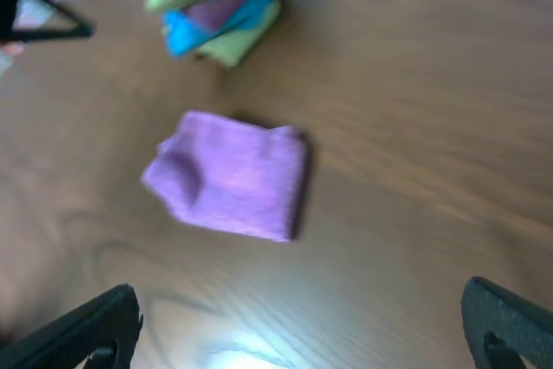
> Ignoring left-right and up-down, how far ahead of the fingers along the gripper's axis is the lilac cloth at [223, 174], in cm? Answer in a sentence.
Measured along the approach axis, the fingertips are short of the lilac cloth at [223, 174] by 23.7 centimeters.
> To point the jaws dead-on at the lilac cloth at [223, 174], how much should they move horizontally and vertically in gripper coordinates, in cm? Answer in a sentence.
It's 7.0 centimeters left and 5.9 centimeters down in the gripper's frame.
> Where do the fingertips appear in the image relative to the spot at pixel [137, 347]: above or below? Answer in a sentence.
The fingertips appear above the spot at pixel [137, 347] in the image.
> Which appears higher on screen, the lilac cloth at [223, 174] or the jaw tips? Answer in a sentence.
The lilac cloth at [223, 174] is higher in the image.
